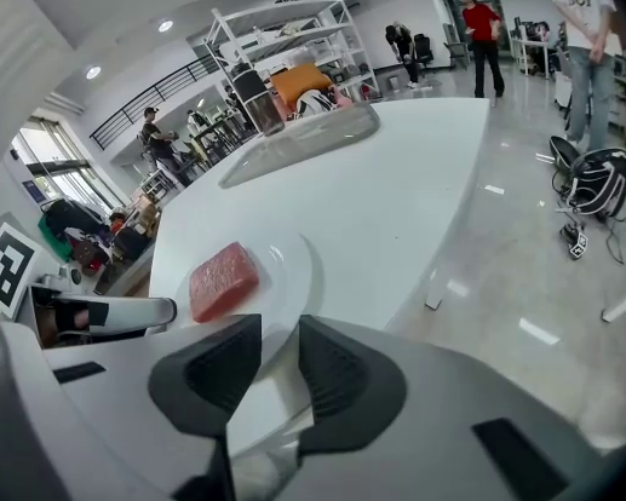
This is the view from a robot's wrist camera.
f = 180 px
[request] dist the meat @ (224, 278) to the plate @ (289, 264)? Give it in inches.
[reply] 2.2 in
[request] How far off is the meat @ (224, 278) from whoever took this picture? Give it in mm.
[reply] 139 mm
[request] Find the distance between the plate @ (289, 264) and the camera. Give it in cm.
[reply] 15.1 cm
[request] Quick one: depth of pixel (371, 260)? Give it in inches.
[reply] 5.1 in
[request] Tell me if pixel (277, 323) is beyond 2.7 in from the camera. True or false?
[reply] true
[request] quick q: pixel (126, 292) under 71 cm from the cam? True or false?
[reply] false
